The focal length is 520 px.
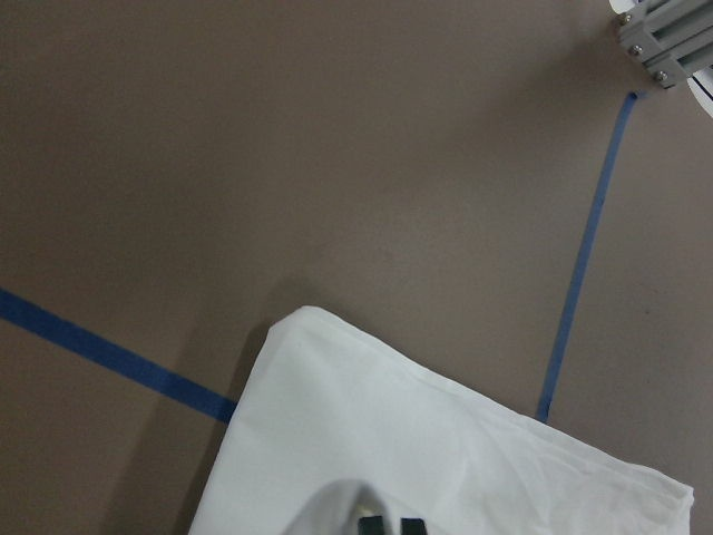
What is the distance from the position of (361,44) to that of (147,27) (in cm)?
11.8

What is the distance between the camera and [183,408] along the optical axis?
8.91 inches

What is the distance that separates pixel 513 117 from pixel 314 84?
14.4cm

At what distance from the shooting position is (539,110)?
1.187 ft

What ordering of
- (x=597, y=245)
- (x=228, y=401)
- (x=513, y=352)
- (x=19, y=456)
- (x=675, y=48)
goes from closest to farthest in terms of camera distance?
(x=19, y=456), (x=228, y=401), (x=513, y=352), (x=597, y=245), (x=675, y=48)

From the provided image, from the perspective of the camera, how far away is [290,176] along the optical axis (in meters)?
0.27

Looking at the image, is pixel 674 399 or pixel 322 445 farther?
pixel 674 399

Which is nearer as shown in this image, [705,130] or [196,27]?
[196,27]

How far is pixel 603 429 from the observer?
1.115 feet

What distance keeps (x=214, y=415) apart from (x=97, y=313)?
6.6 cm

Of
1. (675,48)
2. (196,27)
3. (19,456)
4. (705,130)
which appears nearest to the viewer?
(19,456)

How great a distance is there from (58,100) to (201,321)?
0.374 ft

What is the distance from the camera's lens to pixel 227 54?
26.3cm

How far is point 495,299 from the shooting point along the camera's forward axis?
31.8 centimetres

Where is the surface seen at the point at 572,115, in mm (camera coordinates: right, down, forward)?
(157, -113, 377)

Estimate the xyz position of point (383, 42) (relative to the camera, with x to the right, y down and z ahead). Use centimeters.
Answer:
(1.6, -13.6, 31.0)

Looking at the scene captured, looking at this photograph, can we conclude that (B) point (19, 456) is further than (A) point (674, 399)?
No

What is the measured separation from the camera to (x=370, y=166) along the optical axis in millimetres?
292

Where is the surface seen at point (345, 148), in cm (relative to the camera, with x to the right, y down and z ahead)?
(-0.6, -6.7, 28.7)

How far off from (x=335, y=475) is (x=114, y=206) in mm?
161

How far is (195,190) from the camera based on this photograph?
0.804 feet

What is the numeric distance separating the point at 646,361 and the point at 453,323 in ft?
0.56

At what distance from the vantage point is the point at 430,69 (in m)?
0.32
